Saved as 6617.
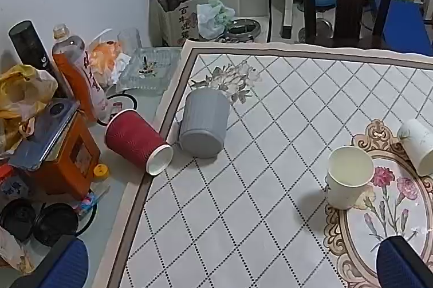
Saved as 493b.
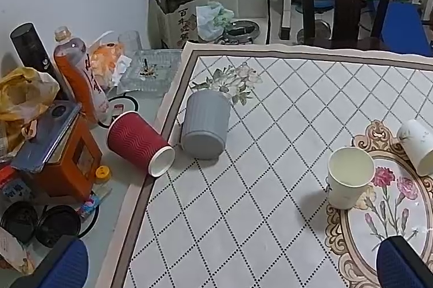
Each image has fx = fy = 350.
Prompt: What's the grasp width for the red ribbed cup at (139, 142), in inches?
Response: 3.0 inches

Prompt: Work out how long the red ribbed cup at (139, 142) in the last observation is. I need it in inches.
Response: 5.4 inches

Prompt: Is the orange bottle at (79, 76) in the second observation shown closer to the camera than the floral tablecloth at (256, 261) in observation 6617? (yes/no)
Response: no

